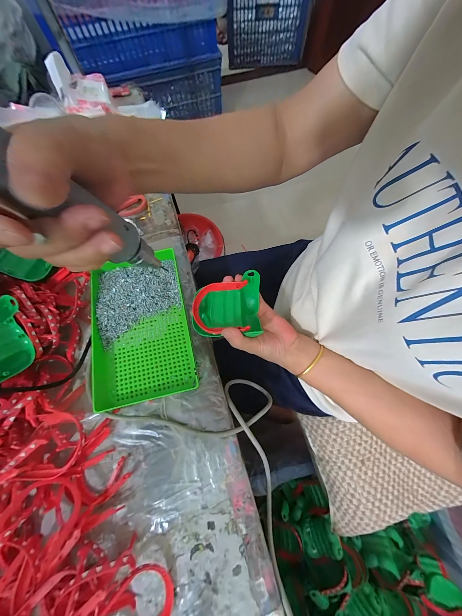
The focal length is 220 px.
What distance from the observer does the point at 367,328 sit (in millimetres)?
217

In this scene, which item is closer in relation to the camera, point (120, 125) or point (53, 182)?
point (53, 182)

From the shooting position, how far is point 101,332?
1.167 feet

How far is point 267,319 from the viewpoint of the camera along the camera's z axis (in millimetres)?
336

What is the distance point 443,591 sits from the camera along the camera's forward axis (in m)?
0.564

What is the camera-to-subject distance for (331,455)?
17.97 inches

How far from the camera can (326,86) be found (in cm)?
21.4

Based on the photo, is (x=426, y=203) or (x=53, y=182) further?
(x=426, y=203)

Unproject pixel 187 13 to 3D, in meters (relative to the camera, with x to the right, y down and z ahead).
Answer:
(-0.236, -1.598, 1.181)

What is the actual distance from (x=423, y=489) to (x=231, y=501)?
431 mm

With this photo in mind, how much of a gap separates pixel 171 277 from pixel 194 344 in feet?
0.403

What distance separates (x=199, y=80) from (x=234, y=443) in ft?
6.877

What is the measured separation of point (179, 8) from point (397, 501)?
2.244 m

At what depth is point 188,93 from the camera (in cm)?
152.5

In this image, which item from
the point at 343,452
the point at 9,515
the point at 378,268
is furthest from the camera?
the point at 343,452

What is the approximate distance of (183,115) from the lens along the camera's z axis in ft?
5.444

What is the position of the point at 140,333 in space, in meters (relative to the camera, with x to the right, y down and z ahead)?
(-0.153, 0.042, 0.367)

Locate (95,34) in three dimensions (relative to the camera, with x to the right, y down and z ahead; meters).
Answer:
(-0.820, -1.656, 1.316)

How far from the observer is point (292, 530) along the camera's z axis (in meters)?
0.575

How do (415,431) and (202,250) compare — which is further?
(202,250)

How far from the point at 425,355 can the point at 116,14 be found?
7.388ft

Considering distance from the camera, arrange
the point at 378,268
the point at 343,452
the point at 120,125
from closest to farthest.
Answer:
the point at 120,125, the point at 378,268, the point at 343,452

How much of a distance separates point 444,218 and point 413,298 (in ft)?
0.203
